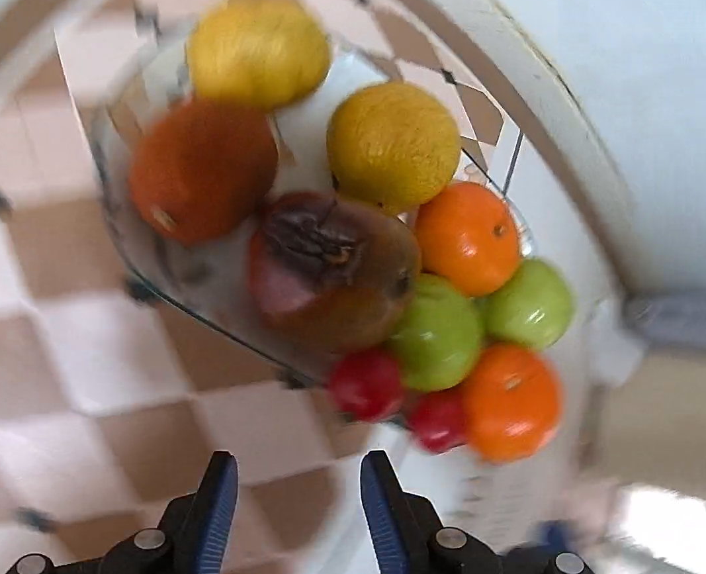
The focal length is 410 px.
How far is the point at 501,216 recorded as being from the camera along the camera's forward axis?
0.198 metres

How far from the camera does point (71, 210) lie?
141 millimetres

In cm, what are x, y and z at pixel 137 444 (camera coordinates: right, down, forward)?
(-9.4, 6.7, 14.9)

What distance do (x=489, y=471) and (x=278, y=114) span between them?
0.275m

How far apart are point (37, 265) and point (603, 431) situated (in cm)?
48.3

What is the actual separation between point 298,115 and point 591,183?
0.317m

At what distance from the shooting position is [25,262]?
5.07 inches

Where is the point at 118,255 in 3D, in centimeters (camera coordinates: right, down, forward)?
(-9.8, -1.7, 15.2)

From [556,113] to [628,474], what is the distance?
371 mm

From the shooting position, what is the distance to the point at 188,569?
0.059m

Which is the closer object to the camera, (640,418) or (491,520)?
(491,520)

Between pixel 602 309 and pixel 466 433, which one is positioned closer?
pixel 466 433

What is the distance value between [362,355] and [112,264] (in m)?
0.112

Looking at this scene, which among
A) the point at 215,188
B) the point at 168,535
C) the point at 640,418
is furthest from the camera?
the point at 640,418

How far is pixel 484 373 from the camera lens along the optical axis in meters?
0.193

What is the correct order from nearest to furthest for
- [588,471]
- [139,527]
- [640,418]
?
[139,527]
[640,418]
[588,471]

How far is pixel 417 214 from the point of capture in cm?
20.8

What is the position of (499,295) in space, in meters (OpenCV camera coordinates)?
(0.083, 0.003, 0.220)

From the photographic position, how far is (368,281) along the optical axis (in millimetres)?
130

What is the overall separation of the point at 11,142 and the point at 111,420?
13.7 centimetres

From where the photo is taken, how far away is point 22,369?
12.5 centimetres

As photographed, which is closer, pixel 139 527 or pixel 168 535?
pixel 168 535

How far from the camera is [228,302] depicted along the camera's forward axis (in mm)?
160
